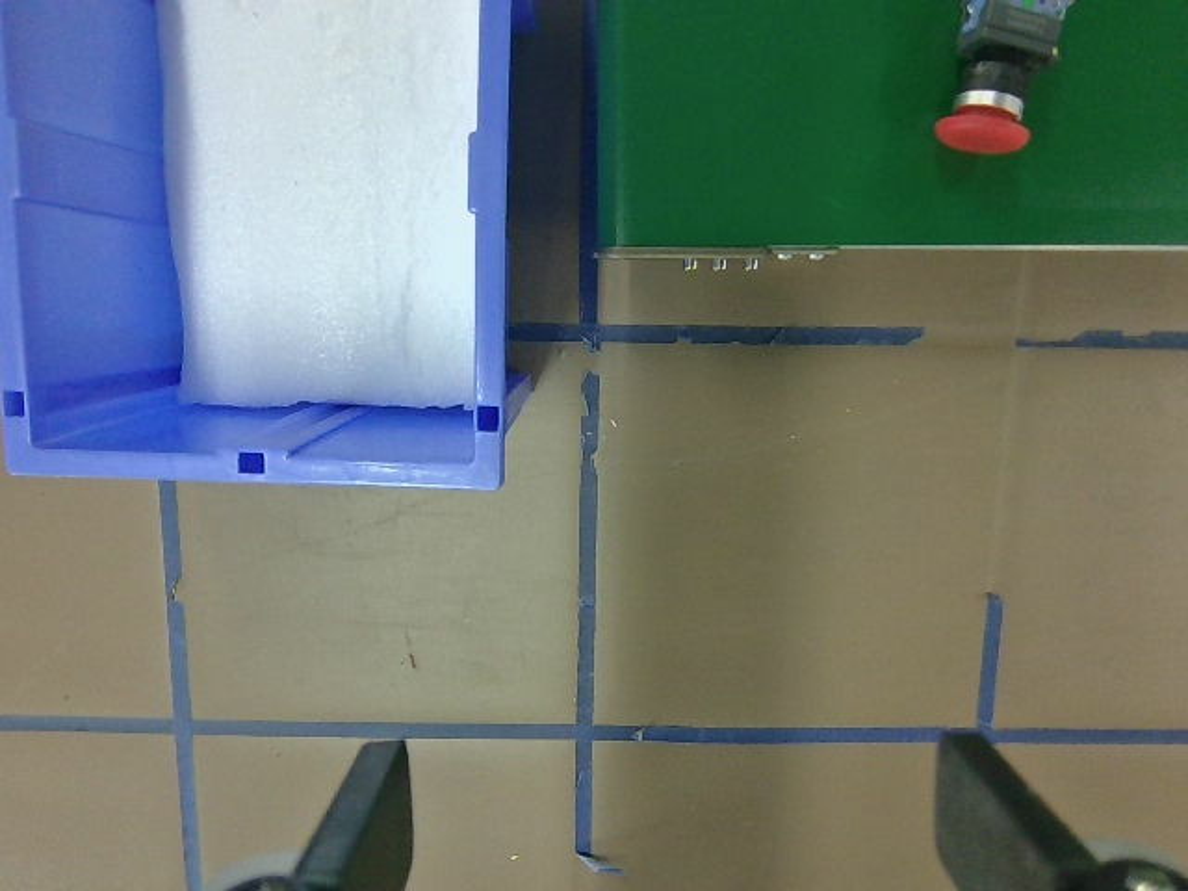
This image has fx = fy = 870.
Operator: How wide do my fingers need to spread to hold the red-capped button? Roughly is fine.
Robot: 20 mm
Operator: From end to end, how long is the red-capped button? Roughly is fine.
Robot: 41 mm
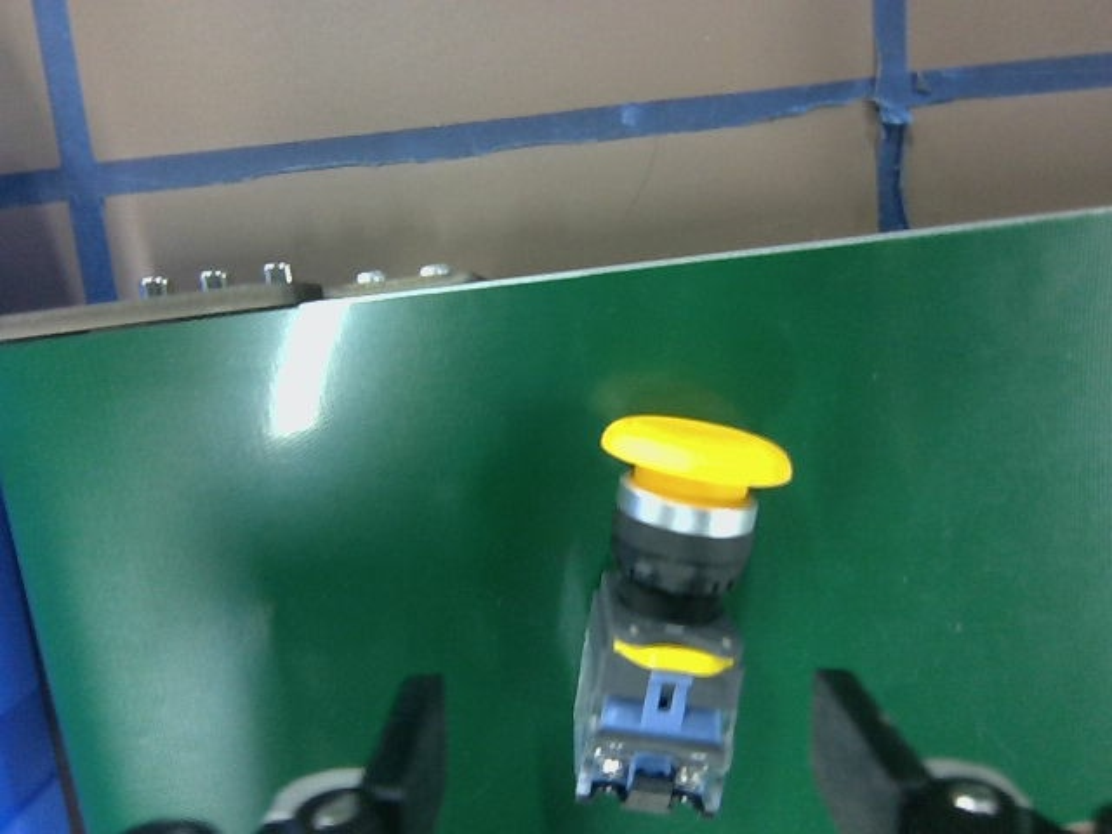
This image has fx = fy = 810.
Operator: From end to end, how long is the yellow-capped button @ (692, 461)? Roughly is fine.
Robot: 42 mm
